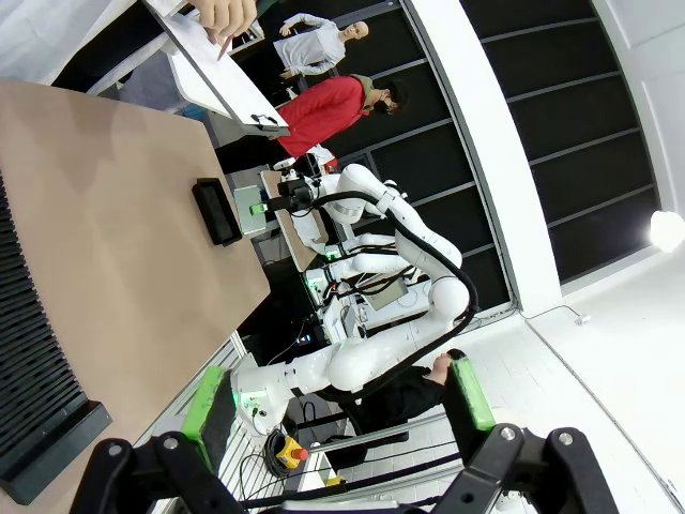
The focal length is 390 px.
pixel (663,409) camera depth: 2.31 m
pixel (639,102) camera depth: 4.00 m
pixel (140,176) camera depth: 0.72 m
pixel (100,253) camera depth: 0.54 m
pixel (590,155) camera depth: 4.46 m
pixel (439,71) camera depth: 4.31 m
